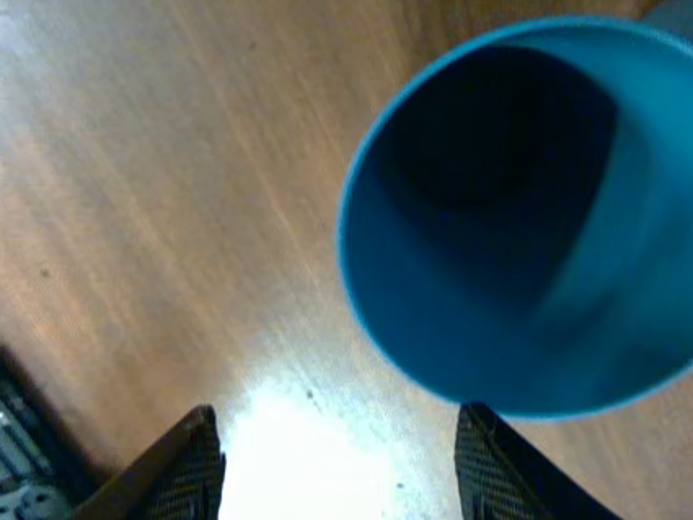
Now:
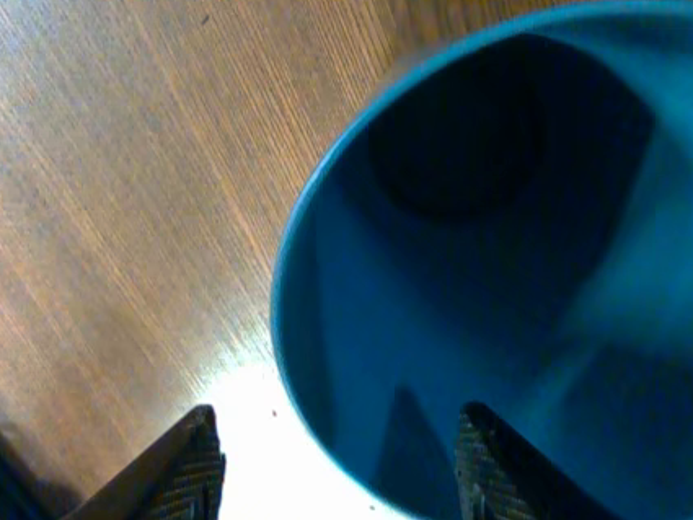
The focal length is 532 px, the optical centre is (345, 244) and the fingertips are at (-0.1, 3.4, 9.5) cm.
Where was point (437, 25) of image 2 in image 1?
[447, 43]
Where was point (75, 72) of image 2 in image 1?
[142, 93]
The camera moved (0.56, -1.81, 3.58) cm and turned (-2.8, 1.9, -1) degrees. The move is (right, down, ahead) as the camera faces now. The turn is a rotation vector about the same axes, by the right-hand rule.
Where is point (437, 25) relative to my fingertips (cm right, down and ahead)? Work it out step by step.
In image 1: (447, 43)
Lens distortion: small
Corrected for the turn = (447, 43) rotated by (2.8, -1.9, 1) degrees = (434, 16)
Shift in y = 16 - 25 = -9 px, too small to triangulate
Depth ~ 21.5 cm
Right of the camera = (x - centre x) * depth / focal length = (437 - 345) * 21.5 / 532 = 3.7 cm
Down from the camera = (y - centre y) * depth / focal length = (25 - 244) * 21.5 / 532 = -8.9 cm
Offset = (right, down, depth) - fingertips = (3.7, -8.9, 21.5) - (-0.1, 3.4, 9.5) = (3.8, -12.3, 12.0) cm
Would closing now pinch that exact spot? no
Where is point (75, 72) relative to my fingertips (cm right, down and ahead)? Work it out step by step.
In image 1: (142, 93)
Lens distortion: small
Corrected for the turn = (142, 93) rotated by (2.8, -1.9, 1) degrees = (121, 58)
Shift in x = 121 - 75 = 46 px
Pixels from centre = 121 - 345 = -224 px
Depth = (focal length * move right - pixels from centre * move ahead) / shift = (532 * 0.56 - (-224) * 3.58) / 46 = (297.92 - (-801.92)) / 46 = 1099.84 / 46 = 23.9 cm
Right of the camera = (x - centre x) * depth / focal length = (75 - 345) * 23.9 / 532 = -12.1 cm
Down from the camera = (y - centre y) * depth / focal length = (72 - 244) * 23.9 / 532 = -7.7 cm
Offset = (right, down, depth) - fingertips = (-12.1, -7.7, 23.9) - (-0.1, 3.4, 9.5) = (-12.0, -11.1, 14.4) cm
Would closing now pinch that exact spot? no
